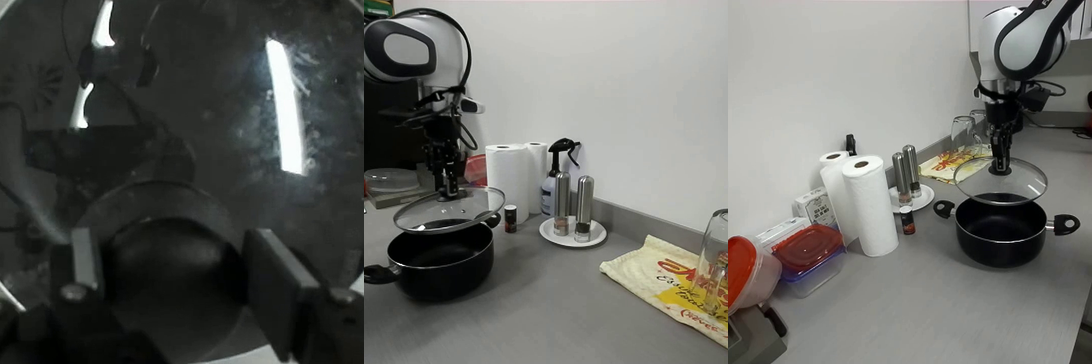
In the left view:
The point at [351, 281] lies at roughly 0.239 m from the camera.
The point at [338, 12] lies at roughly 0.223 m from the camera.
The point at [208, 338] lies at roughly 0.166 m from the camera.
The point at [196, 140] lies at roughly 0.219 m from the camera.
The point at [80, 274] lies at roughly 0.135 m from the camera.
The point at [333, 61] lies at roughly 0.227 m from the camera.
